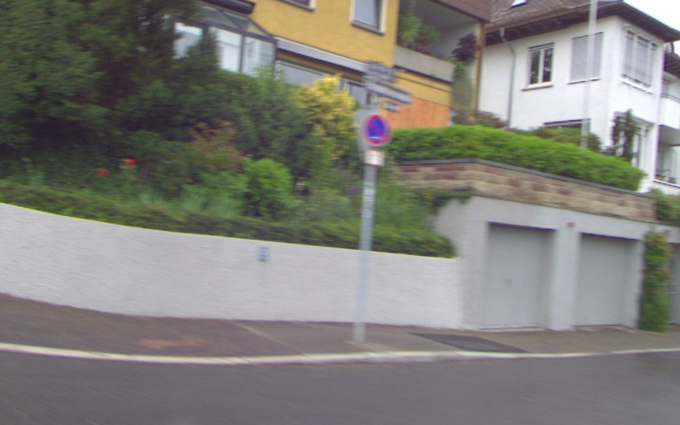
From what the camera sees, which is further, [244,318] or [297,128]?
[297,128]

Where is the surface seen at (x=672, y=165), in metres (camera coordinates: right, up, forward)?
(16.76, 2.29, 33.28)

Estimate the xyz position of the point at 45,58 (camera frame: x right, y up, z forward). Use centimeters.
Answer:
(-394, 198, 838)

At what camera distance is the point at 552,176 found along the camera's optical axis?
533 inches

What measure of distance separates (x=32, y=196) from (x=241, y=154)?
3.36 m

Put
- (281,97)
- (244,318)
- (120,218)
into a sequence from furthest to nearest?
(281,97) > (244,318) > (120,218)

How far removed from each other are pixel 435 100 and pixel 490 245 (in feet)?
27.4

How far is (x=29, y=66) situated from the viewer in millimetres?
8128

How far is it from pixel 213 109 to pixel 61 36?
2.22 metres

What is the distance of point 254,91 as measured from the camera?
11.7m

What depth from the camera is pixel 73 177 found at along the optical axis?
30.8ft

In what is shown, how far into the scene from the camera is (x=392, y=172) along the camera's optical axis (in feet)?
45.1

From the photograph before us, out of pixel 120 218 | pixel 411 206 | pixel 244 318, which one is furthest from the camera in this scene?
pixel 411 206

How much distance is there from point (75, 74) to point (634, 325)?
45.5 feet

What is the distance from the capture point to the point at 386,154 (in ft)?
45.2

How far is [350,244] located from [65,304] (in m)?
4.63

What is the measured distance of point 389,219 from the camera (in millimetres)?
11747

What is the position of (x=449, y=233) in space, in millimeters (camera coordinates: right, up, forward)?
(2088, -382, 12385)

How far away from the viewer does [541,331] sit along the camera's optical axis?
1342 centimetres

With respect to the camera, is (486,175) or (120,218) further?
(486,175)

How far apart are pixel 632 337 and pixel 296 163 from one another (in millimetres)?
8339

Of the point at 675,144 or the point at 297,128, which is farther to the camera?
the point at 675,144

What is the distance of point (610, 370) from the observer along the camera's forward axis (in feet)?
31.5
